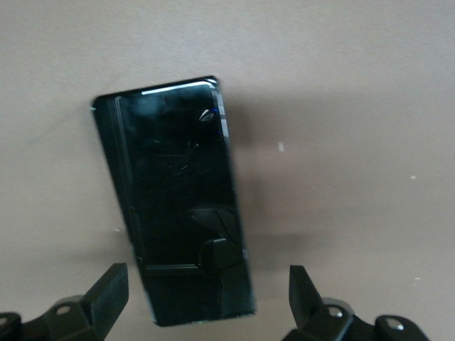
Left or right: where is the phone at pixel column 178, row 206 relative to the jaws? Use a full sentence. To grasp the phone at pixel column 178, row 206, the jaws have to slide left.
